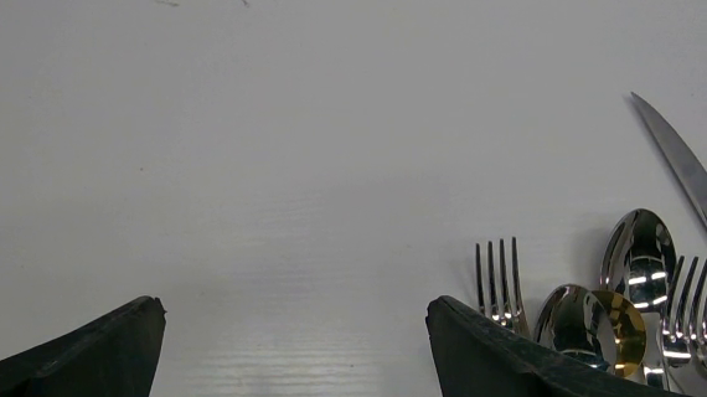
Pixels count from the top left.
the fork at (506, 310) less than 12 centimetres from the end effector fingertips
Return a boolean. False
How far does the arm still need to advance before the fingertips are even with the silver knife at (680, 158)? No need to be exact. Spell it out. Fourteen centimetres.
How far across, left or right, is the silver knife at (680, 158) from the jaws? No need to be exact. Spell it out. Twenty-two centimetres right.
